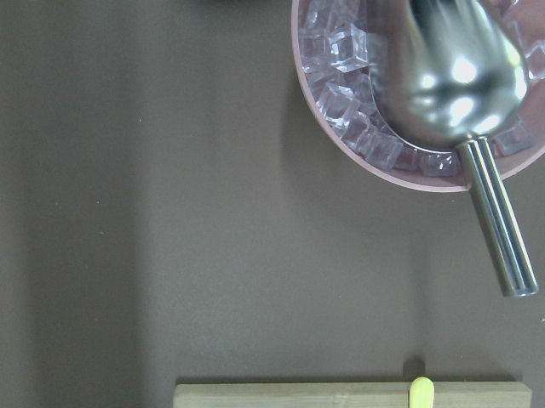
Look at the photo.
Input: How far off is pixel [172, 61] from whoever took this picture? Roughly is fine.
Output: 31 cm
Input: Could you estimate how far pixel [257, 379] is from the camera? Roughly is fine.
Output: 35 cm
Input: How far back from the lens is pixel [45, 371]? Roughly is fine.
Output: 33 cm
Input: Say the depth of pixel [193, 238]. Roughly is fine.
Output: 33 cm
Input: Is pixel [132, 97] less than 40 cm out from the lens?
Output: yes
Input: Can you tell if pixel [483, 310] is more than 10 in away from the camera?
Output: yes
